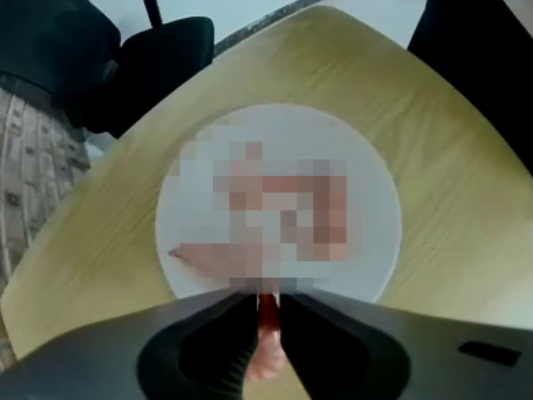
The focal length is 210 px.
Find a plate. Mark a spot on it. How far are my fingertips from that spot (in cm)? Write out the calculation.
Where the fingertips would meet: pixel (280, 278), depth ≈ 11.0 cm
Plate: pixel (372, 191), depth ≈ 12.0 cm
Forward = object depth − fingertip depth = 12.0 − 11.0 = 1.0 cm
Right of the fingertips ≈ 5.8 cm
Down from the fingertips ≈ -4.8 cm
Distance = √(forward² + right² + down²) = √(1.0² + 5.8² + (-4.8)²) = 7.6 cm
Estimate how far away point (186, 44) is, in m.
0.646
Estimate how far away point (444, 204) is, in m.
0.119
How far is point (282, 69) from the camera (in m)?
0.167
